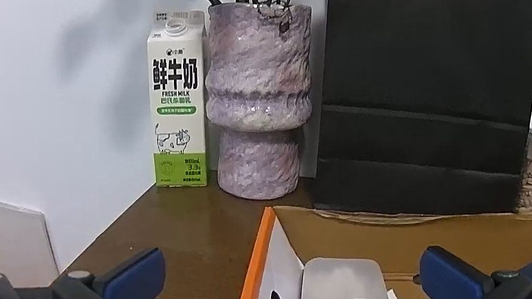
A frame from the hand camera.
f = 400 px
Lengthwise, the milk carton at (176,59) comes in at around 23.5 centimeters.
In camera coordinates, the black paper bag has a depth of 42.3 centimeters.
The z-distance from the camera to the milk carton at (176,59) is 48.5 centimeters.
